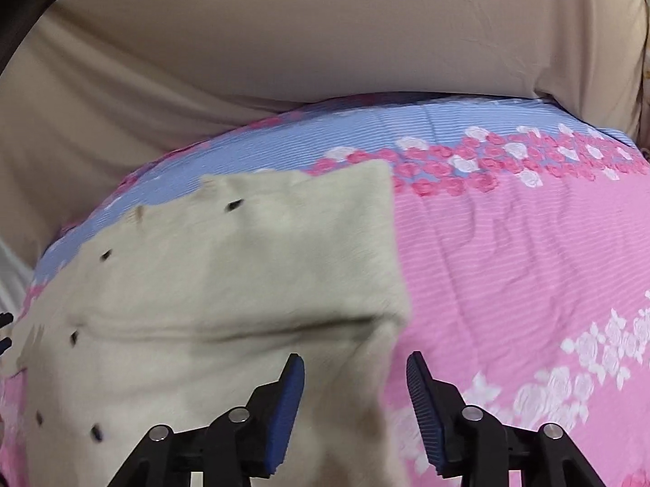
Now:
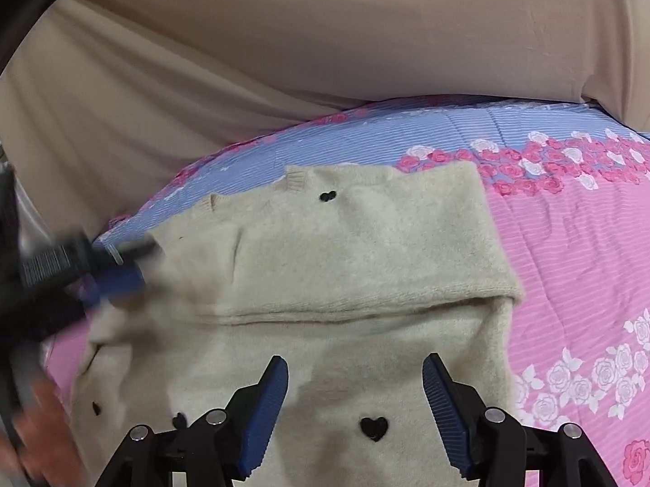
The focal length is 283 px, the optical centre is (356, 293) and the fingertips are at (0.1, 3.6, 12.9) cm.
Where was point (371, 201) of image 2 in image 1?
[268, 210]
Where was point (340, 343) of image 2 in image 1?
[222, 363]
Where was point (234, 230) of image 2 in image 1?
[149, 243]
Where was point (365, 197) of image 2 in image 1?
[262, 206]
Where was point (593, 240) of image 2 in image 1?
[528, 243]
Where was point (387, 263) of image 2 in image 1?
[268, 277]
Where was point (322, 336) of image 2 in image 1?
[205, 355]
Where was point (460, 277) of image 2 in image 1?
[333, 293]
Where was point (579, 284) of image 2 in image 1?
[504, 296]
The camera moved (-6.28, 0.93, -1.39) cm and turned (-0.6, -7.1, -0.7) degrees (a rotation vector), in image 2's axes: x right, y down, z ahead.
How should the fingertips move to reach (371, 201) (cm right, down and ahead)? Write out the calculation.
Same point in image 1: (268, 210)
Lens distortion: too large to triangulate
Depth by eye ≈ 25.7 cm
Right of the camera ≈ 1.4 cm
Down from the camera ≈ -8.7 cm
From the fingertips = (right, down, depth) − fingertips = (1.4, -8.7, 25.7) − (0.1, 3.6, 12.9) = (1.3, -12.3, 12.8) cm
Would closing now pinch that exact spot? no
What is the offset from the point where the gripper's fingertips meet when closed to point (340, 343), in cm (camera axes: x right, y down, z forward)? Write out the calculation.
Same point in image 1: (222, 363)
Lens distortion: too large to triangulate
Depth by eye ≈ 18.9 cm
Right of the camera = (x − centre x) × depth ÷ focal length = (340 − 356) × 18.9 ÷ 283 = -1.1 cm
Down from the camera = (y − centre y) × depth ÷ focal length = (343 − 293) × 18.9 ÷ 283 = 3.3 cm
From the fingertips = (right, down, depth) − fingertips = (-1.1, 3.3, 18.9) − (0.1, 3.6, 12.9) = (-1.2, -0.3, 6.0) cm
Would closing now pinch that exact spot? no
